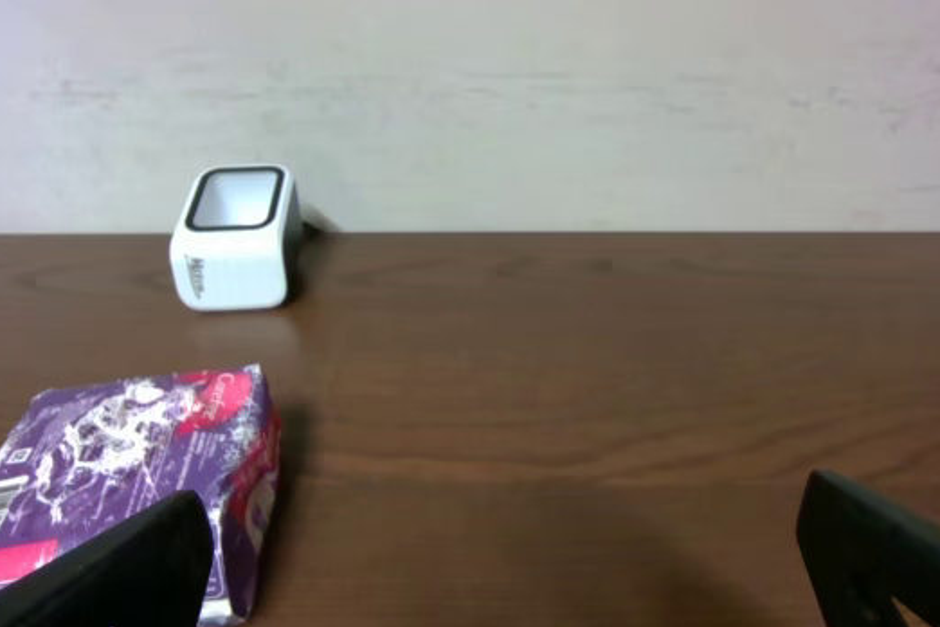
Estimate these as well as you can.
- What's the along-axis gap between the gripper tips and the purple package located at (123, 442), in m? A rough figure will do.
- It's 0.15 meters.
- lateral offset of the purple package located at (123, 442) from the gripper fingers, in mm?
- Roughly 172 millimeters to the left for the purple package located at (123, 442).
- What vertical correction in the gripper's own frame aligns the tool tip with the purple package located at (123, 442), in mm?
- The up/down offset of the purple package located at (123, 442) from the tool axis, in the tool frame, is 92 millimeters down.
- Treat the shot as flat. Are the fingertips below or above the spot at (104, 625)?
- The fingertips appear above the spot at (104, 625) in the shot.
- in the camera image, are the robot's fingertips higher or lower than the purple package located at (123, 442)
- In the camera image, the robot's fingertips appear lower than the purple package located at (123, 442).
